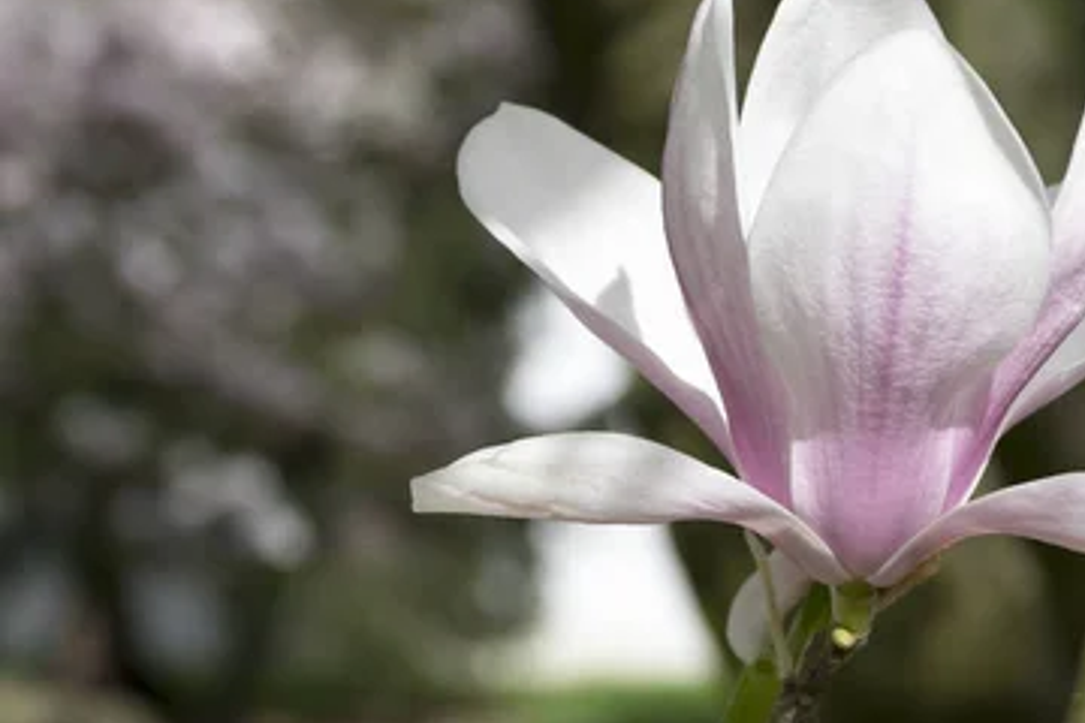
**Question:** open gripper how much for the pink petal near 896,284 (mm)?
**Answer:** I'd put it at 41 mm.

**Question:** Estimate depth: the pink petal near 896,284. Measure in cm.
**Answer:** 52.1 cm, roughly.

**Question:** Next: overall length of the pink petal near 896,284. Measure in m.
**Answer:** Roughly 0.077 m at its longest.

